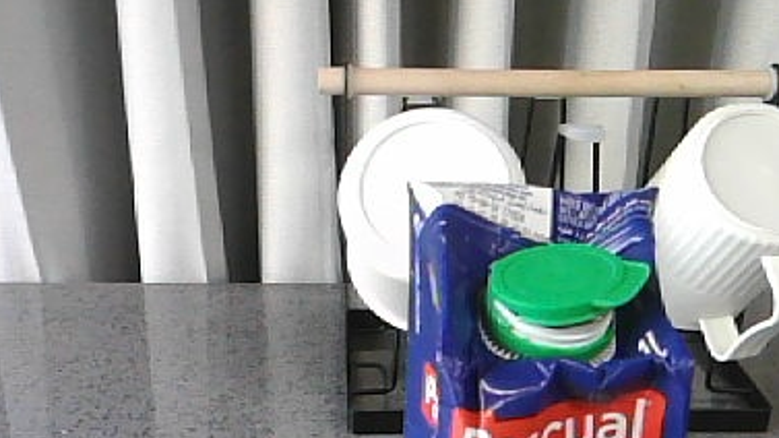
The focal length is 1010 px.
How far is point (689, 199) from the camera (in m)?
0.458
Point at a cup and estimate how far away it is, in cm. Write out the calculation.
Location: (751, 189)
Endpoints: (741, 103), (758, 351)
Span in the image = sqrt((758 - 741)**2 + (351 - 103)**2) = 249 px
Actual span ~ 11.6 cm
Depth = focal length * actual span / span in the image = 1010 * 11.6 / 249 = 47.1 cm
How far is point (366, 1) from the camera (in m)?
0.613
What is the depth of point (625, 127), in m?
0.626
